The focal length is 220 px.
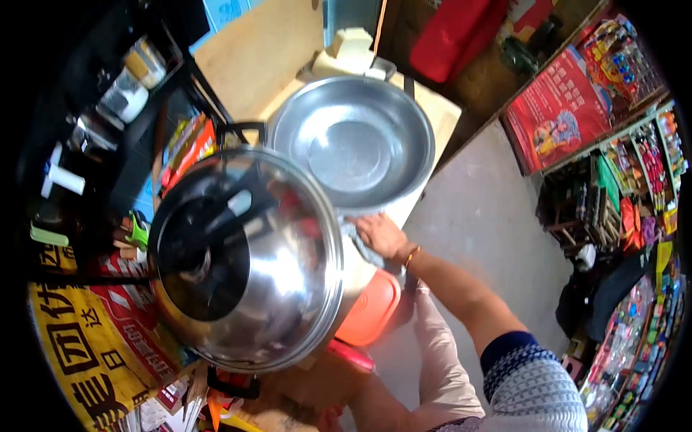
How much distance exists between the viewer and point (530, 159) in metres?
1.323

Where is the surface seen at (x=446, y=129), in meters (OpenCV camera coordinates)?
(0.271, -0.296, 0.602)

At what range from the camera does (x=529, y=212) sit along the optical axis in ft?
4.671

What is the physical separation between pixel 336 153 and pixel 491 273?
123.2 cm

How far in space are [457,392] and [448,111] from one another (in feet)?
2.733

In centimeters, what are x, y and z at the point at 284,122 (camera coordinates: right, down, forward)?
(-17.2, -24.0, 45.6)

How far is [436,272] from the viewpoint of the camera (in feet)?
1.232

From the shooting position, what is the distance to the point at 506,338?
0.671ft

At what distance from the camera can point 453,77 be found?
0.553 metres

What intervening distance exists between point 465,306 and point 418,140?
375 mm

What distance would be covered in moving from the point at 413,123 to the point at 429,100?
0.231m

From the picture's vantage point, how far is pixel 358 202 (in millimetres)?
515

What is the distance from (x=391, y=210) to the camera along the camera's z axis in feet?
1.734

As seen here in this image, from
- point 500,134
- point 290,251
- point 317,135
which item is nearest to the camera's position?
point 290,251

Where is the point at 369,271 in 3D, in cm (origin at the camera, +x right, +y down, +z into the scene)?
(2.5, 10.4, 50.0)

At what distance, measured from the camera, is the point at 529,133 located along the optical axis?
50.17 inches

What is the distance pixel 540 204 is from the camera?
1.461 metres

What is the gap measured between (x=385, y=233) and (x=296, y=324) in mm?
267

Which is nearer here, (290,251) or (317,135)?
(290,251)

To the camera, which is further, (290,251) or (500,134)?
(500,134)

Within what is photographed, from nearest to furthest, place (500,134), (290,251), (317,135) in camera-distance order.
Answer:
(290,251) < (317,135) < (500,134)

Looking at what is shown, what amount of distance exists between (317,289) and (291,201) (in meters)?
0.134
